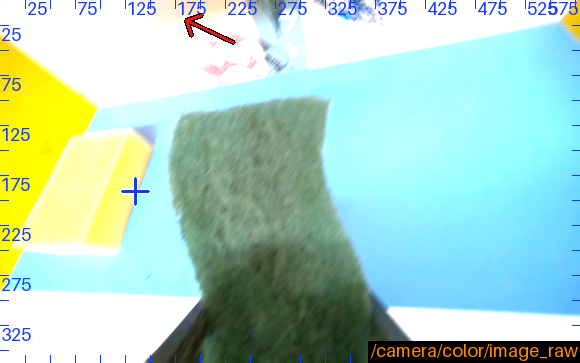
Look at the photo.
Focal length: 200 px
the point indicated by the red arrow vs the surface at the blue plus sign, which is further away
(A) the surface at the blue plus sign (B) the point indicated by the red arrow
(B) the point indicated by the red arrow

